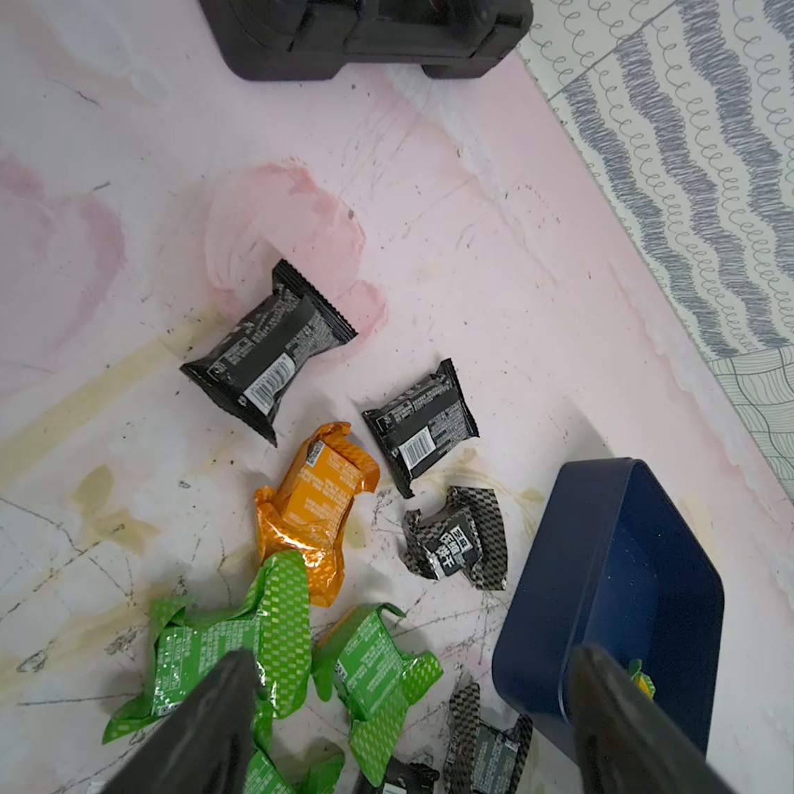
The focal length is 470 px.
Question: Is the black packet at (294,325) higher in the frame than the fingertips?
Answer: yes

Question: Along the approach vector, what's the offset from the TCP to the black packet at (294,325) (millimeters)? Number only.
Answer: 161

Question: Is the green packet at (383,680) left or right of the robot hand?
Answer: left

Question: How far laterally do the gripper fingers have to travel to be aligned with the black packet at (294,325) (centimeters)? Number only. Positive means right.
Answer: -5.8

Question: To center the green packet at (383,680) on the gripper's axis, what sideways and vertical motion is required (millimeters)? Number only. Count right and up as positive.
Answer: [-15, -140]

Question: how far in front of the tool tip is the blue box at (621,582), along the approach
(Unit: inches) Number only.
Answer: 9.8

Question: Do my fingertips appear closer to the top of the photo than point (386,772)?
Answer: yes

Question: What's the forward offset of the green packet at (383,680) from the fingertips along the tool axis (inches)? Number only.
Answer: 3.8

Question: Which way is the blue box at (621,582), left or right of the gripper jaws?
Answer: right

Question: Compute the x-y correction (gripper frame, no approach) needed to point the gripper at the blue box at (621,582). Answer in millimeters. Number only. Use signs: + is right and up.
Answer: [188, -233]

